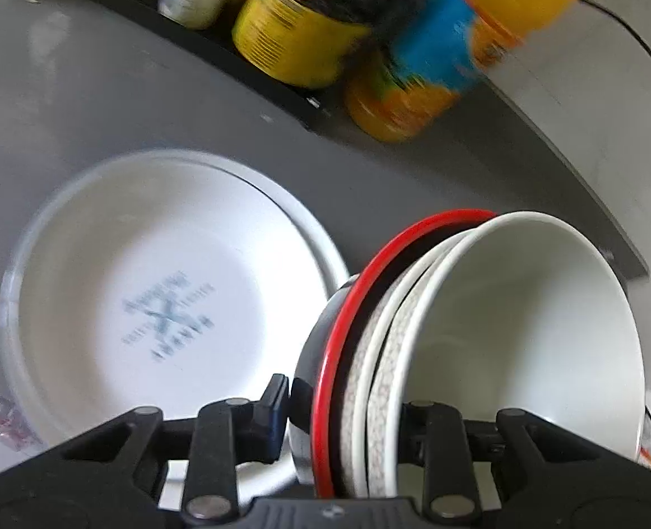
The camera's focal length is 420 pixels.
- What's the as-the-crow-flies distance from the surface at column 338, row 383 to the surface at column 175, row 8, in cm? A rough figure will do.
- approximately 34 centimetres
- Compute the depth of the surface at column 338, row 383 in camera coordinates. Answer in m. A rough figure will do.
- approximately 0.11 metres
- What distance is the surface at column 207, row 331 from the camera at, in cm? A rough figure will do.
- approximately 25 centimetres
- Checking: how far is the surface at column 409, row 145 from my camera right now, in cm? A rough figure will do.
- approximately 41 centimetres
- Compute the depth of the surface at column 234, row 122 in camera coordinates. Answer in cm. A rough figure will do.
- approximately 32 centimetres
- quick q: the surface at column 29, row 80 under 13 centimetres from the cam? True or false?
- false
